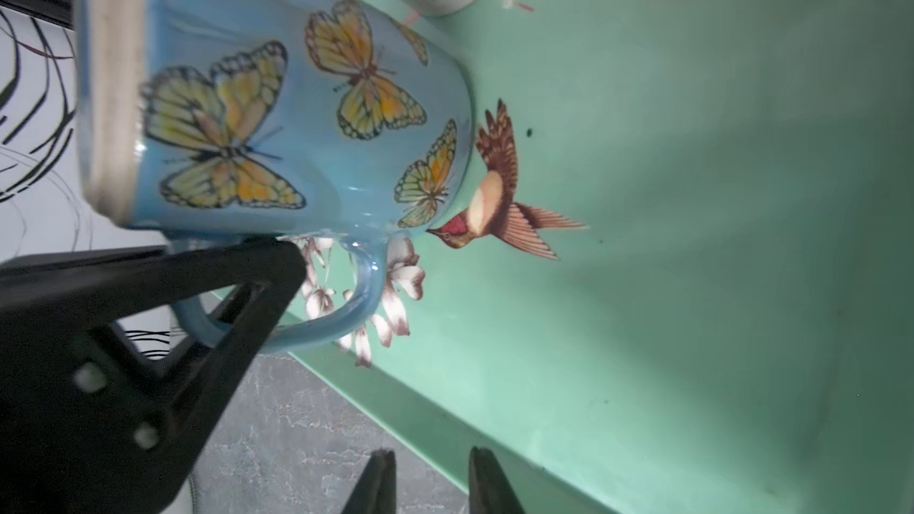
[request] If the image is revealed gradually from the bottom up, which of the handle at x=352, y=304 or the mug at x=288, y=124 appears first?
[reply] The handle
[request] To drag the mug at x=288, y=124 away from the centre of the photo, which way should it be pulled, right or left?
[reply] Left
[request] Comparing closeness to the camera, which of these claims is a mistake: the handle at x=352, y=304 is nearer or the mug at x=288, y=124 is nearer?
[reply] The handle is nearer
